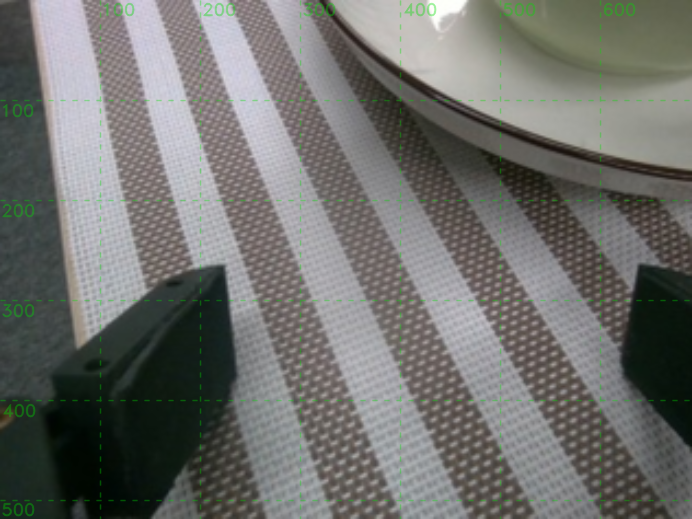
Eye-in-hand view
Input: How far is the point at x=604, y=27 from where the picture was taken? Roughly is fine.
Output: 4 inches
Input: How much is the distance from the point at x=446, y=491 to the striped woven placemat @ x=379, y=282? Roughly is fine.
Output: 2 inches
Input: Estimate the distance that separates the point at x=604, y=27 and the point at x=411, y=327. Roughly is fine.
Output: 3 inches
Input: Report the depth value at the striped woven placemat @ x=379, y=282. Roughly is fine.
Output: 4 inches
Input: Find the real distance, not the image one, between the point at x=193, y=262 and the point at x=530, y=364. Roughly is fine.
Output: 3 inches
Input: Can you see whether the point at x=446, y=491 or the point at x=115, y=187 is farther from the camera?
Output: the point at x=115, y=187
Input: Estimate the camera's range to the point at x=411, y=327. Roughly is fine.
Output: 4 inches
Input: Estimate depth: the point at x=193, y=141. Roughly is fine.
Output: 5 inches
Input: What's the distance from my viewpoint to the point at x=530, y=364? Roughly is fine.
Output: 4 inches
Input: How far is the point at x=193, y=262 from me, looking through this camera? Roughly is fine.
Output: 5 inches
